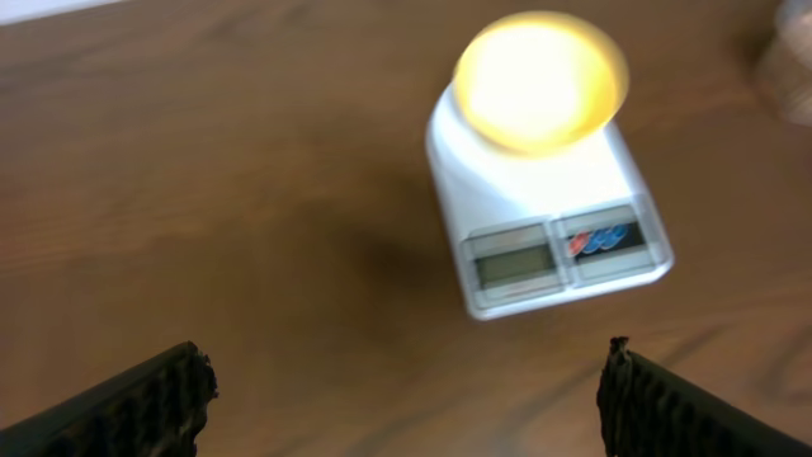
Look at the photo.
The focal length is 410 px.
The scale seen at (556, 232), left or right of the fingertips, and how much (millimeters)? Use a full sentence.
To line the gripper up with the scale seen at (556, 232), it needs to move 114 mm to the right.
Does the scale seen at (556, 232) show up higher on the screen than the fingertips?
Yes.
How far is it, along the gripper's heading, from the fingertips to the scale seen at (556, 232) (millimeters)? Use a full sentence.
Looking down the gripper's axis, the fingertips are behind the scale seen at (556, 232) by 215 mm.
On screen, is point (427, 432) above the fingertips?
No.
